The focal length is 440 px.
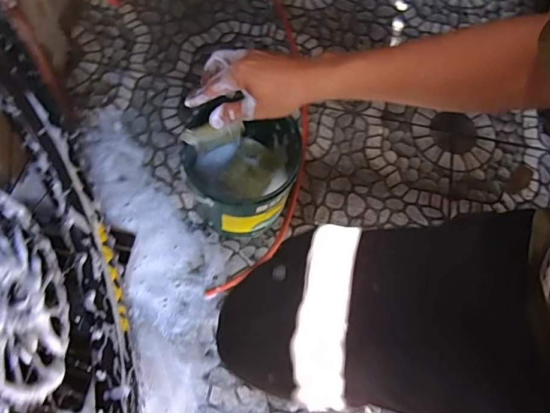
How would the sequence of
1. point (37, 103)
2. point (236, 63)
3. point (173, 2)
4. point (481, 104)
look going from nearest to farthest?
point (481, 104) → point (236, 63) → point (37, 103) → point (173, 2)

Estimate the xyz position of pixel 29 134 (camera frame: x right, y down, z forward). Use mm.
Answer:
(-327, -96, 571)

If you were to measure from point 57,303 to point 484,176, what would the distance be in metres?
0.760

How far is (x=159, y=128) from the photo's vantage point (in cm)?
83.0

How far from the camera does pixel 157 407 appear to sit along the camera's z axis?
0.660m

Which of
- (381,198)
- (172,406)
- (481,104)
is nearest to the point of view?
(481,104)

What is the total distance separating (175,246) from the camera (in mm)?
755

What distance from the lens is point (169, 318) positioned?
0.712m

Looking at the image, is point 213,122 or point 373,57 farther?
point 213,122

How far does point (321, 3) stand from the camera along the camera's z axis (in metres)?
0.966

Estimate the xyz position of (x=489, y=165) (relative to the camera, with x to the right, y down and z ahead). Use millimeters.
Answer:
(407, -78, 859)

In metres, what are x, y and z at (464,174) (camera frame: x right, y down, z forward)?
(0.356, -0.060, 0.849)

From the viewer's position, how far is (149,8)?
0.902 m

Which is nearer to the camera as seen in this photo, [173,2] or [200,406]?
[200,406]

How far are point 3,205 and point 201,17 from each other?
0.694 m

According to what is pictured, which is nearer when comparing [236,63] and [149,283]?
[236,63]

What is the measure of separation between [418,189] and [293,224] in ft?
0.803

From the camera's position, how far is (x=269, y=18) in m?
0.934

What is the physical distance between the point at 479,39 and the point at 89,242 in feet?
1.825

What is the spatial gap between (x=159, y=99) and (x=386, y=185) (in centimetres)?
46.4

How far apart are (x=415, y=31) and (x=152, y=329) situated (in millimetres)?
801

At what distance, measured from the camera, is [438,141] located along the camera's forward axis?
0.868 metres

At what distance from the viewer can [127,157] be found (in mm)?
799
